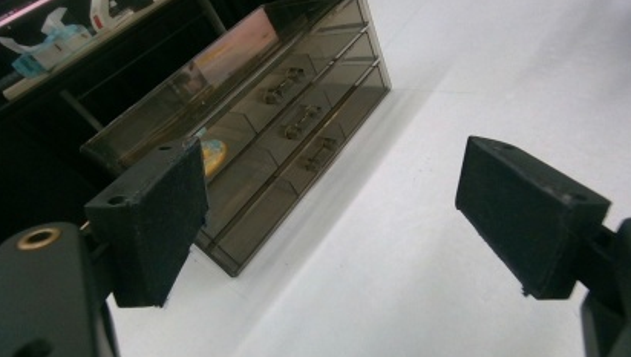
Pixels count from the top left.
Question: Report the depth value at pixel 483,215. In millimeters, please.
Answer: 94

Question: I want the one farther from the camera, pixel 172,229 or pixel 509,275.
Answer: pixel 509,275

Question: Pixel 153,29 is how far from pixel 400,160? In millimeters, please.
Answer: 1674

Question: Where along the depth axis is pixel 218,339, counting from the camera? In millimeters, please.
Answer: 214

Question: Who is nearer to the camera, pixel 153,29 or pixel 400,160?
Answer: pixel 400,160

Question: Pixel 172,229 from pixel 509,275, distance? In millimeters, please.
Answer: 170

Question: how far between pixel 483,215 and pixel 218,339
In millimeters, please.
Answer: 188

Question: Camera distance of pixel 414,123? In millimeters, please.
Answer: 286

